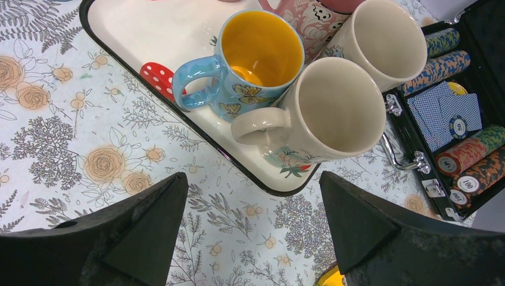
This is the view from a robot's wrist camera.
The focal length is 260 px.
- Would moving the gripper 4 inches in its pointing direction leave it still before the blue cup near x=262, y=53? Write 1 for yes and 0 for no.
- 1
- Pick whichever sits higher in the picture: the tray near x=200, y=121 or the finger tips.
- the tray near x=200, y=121
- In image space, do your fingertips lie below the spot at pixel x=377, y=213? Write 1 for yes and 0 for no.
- 0
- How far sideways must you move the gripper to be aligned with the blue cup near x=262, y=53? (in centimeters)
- right 1.0 centimeters
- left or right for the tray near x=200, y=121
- left
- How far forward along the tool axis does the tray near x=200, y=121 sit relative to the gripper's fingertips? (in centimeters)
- 15.1 centimeters
